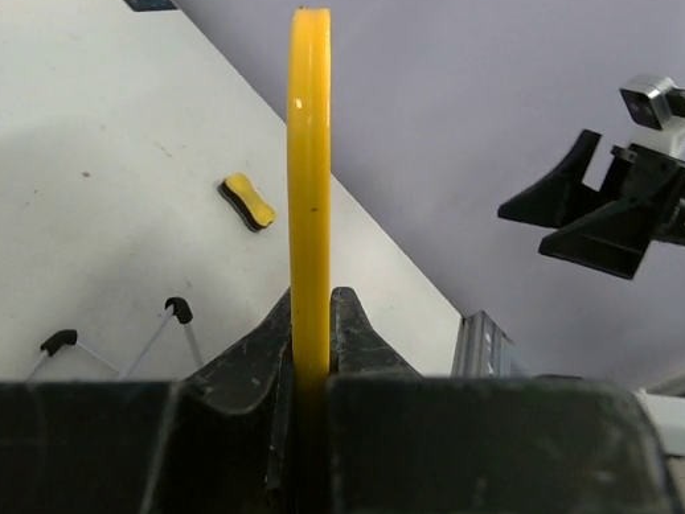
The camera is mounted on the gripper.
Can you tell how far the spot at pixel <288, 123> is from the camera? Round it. approximately 8 cm
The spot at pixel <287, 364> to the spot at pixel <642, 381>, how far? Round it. approximately 100 cm
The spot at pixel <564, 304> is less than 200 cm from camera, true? yes
